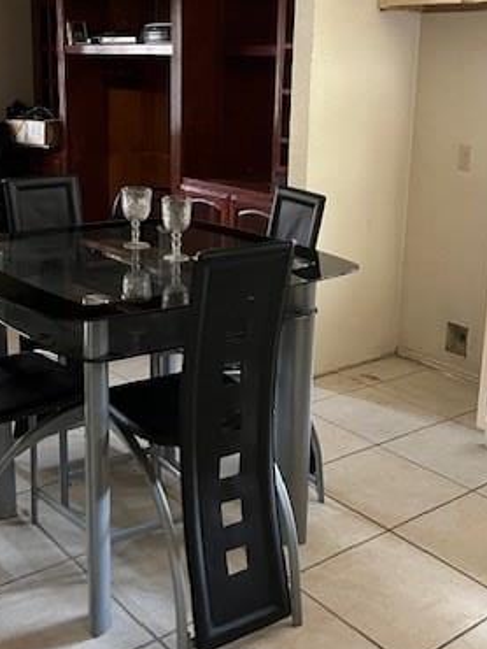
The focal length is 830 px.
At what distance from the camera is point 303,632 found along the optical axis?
228cm

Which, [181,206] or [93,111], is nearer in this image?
[181,206]

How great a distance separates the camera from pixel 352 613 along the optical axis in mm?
2369

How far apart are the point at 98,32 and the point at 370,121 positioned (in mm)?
2191

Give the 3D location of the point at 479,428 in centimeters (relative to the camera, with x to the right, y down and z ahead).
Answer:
(95, 42, 347)

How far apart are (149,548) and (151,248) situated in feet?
3.13

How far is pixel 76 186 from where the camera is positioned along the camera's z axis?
10.3ft

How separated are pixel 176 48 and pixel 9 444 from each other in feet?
7.49

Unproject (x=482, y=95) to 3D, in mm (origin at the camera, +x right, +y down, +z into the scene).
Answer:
(1056, -1011, 3642)

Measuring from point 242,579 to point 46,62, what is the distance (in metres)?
4.70

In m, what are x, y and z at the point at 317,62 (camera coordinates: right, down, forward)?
(0.32, -1.12, 3.49)

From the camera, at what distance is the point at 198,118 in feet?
13.9

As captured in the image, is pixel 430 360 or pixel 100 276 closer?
pixel 100 276

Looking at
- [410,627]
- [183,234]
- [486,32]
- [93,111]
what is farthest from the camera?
[93,111]

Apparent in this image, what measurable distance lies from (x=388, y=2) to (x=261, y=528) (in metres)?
2.42

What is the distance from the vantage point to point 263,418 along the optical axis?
213cm

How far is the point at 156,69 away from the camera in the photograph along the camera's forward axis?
17.4 feet

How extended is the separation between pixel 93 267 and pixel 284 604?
1.08 m

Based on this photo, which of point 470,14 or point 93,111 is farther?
point 93,111

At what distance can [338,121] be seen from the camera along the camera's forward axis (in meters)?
3.64

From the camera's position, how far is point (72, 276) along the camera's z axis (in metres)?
2.37

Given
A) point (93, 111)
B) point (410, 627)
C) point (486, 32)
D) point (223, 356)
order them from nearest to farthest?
point (223, 356), point (410, 627), point (486, 32), point (93, 111)

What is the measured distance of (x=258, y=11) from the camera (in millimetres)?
4315
